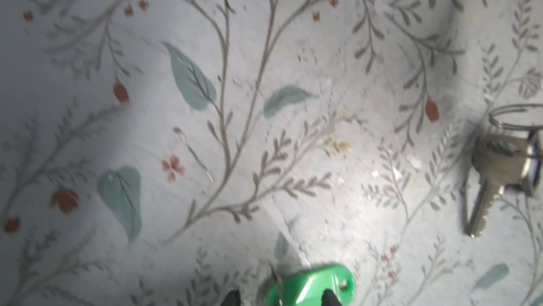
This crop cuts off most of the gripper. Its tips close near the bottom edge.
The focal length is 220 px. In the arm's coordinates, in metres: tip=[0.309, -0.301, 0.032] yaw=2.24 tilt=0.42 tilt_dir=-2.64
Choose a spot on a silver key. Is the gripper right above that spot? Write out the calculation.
Silver key: pixel (490, 182)
Spot straight below the gripper: (275, 286)
Error right in the image ≈ 0.113 m
Error up in the image ≈ 0.048 m
Image right, in the arm's axes = (cos(yaw), sin(yaw)) = (cos(2.24), sin(2.24)) = (-0.620, 0.784)
Image up, in the arm's axes = (-sin(yaw), cos(yaw)) = (-0.784, -0.620)
Move = error right * image right + error up * image up = 0.113 * (-0.620, 0.784) + 0.048 * (-0.784, -0.620) = (-0.108, 0.059) m
Target = tip + move = (0.309, -0.301) + (-0.108, 0.059) = (0.201, -0.242) m
Distance to move = sqrt((-0.108)^2 + 0.059^2) = 0.123 m
Lined up (within 0.02 m)? 0.123 >= 0.02, so no
